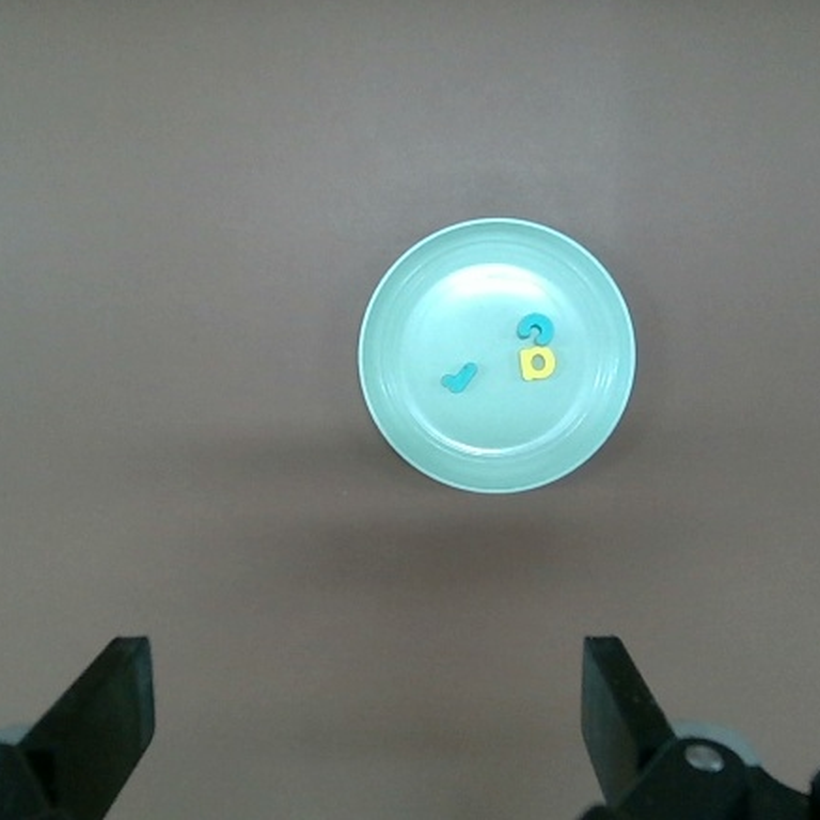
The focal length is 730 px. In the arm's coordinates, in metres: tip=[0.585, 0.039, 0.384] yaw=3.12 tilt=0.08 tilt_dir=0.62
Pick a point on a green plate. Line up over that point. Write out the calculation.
Green plate: pixel (495, 331)
Where the gripper would land: (434, 390)
Error right in the picture ≈ 0.046 m
Error up in the picture ≈ 0.042 m
Picture right, in the arm's axes = (cos(yaw), sin(yaw)) = (cos(3.12), sin(3.12)) = (-1.000, 0.022)
Picture up, in the arm's axes = (-sin(yaw), cos(yaw)) = (-0.022, -1.000)
Move = error right · picture right + error up · picture up = 0.046 · (-1.000, 0.022) + 0.042 · (-0.022, -1.000) = (-0.047, -0.041) m
New position = tip + move = (0.585, 0.039) + (-0.047, -0.041) = (0.538, -0.002) m
Length of the move = √((-0.047)² + (-0.041)²) = 0.062 m
Lined up already (within 0.02 m)? 0.062 ≥ 0.02, so no
